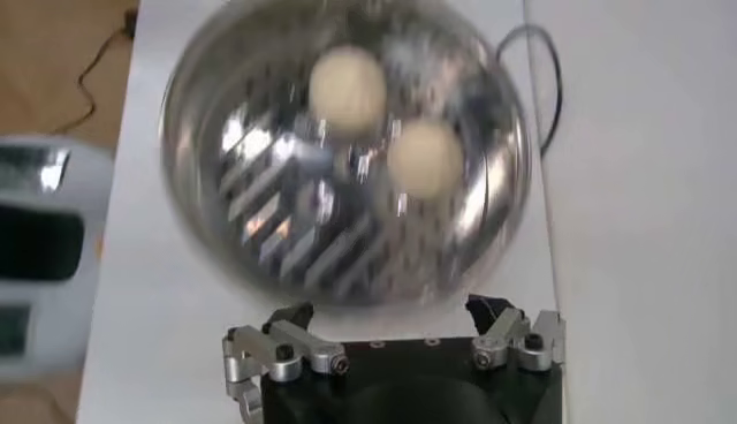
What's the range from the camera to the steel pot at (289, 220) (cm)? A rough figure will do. Estimated at 35 cm.
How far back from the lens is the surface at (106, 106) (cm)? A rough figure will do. The surface at (106, 106) sits about 119 cm away.
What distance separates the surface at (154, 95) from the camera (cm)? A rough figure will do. 50 cm from the camera.
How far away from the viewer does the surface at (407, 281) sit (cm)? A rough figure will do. About 36 cm from the camera.
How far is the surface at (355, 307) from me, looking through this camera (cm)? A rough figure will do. About 33 cm.
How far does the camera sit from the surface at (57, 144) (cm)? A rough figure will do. Roughly 93 cm from the viewpoint.
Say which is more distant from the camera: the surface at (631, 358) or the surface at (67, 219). The surface at (67, 219) is more distant.
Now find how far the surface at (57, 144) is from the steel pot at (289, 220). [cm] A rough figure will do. approx 94 cm
